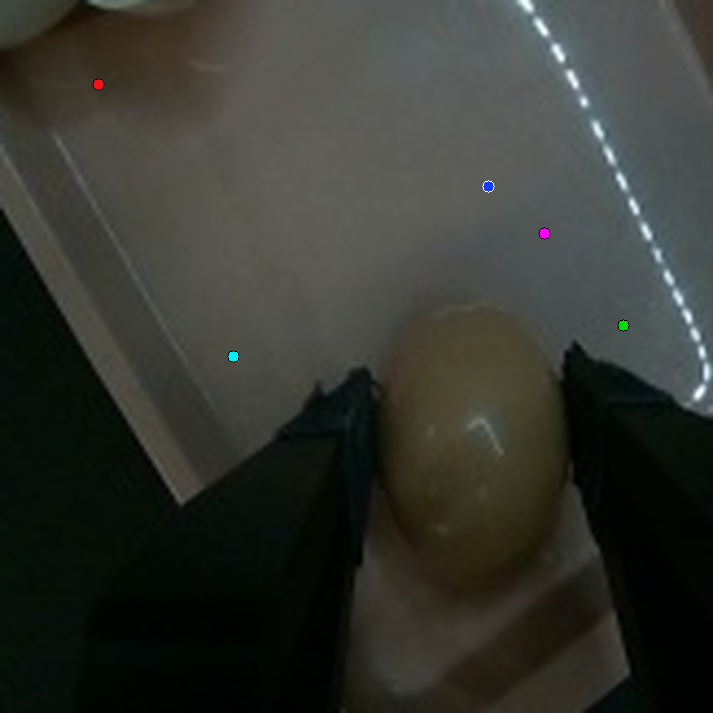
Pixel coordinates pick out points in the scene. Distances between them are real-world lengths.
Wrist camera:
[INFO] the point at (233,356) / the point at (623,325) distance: 3.6 inches
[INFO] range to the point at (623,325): 6.1 inches
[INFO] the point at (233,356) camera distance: 6.5 inches
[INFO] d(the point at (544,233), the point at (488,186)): 0.6 inches
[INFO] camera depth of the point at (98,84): 6.4 inches
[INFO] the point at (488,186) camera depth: 6.2 inches
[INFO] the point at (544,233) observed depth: 6.2 inches
